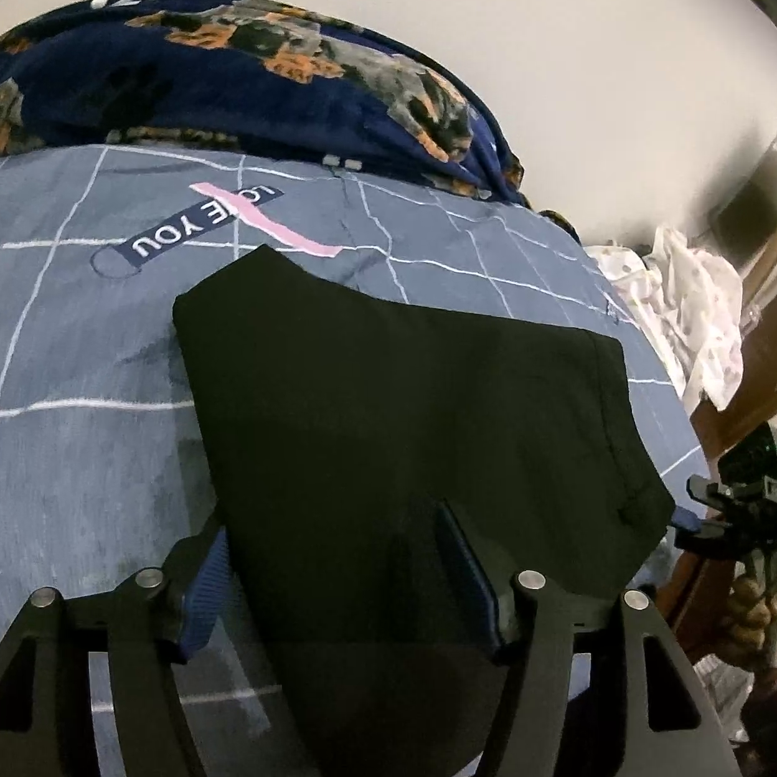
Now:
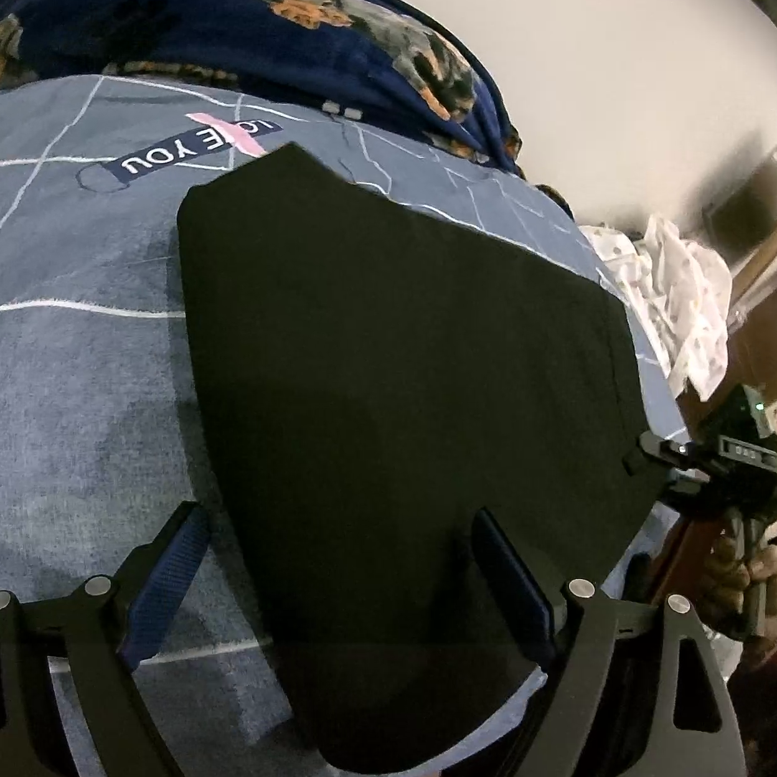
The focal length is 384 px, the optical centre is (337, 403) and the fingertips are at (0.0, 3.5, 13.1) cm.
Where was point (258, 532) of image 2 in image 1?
[272, 599]
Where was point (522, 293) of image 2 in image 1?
[507, 356]
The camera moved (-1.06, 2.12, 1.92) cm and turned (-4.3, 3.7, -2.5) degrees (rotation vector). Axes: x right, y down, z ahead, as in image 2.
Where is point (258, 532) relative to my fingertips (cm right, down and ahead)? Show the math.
Same point in image 1: (272, 599)
Lens distortion: too large to triangulate
Estimated depth: about 11.2 cm
Right of the camera: about -2.5 cm
Down from the camera: about 4.0 cm
Offset = (right, down, depth) - fingertips = (-2.5, 4.0, 11.2) - (0.0, 3.5, 13.1) = (-2.5, 0.5, -1.9) cm
Would closing now pinch that exact spot? maybe
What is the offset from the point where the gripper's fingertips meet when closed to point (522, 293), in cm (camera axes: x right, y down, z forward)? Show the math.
Same point in image 1: (507, 356)
Lens distortion: too large to triangulate
Estimated depth: about 21.2 cm
Right of the camera: about 11.5 cm
Down from the camera: about -6.8 cm
Offset = (right, down, depth) - fingertips = (11.5, -6.8, 21.2) - (0.0, 3.5, 13.1) = (11.5, -10.3, 8.1) cm
Would closing now pinch that exact spot? no
